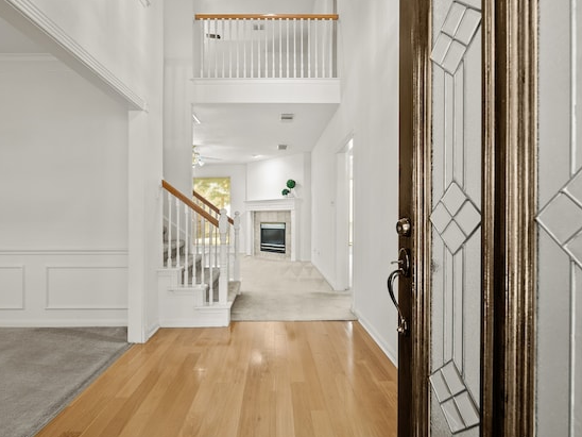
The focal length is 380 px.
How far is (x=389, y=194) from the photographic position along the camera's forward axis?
9.86 ft

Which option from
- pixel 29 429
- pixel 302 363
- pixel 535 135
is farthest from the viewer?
pixel 302 363

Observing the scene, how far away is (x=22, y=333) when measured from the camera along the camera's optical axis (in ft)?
11.5

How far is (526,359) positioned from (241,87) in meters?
4.76

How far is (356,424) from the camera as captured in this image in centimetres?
203

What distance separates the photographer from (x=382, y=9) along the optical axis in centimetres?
318

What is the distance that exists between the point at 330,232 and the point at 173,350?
12.0ft

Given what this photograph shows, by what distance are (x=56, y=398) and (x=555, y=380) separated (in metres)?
2.57

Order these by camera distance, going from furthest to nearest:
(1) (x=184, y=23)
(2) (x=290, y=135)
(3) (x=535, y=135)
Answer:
(2) (x=290, y=135) → (1) (x=184, y=23) → (3) (x=535, y=135)

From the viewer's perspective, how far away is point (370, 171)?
11.8 feet

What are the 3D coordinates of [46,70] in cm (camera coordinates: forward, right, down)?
(374, -248, -150)

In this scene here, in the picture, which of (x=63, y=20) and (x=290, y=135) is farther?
(x=290, y=135)

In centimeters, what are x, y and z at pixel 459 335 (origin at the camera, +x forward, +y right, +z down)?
(96, 42, 29)

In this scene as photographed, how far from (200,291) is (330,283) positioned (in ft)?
9.12

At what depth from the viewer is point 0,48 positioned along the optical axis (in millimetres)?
3565

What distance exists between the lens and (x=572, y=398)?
0.68m

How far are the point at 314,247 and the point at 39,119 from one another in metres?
5.68

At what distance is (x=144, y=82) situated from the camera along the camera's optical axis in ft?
11.3

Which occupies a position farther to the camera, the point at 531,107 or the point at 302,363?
the point at 302,363

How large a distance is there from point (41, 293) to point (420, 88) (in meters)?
4.08

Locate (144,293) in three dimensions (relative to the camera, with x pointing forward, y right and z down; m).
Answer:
(3.36, -1.32, 0.68)

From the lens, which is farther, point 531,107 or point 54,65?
point 54,65

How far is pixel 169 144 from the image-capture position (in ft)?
16.2
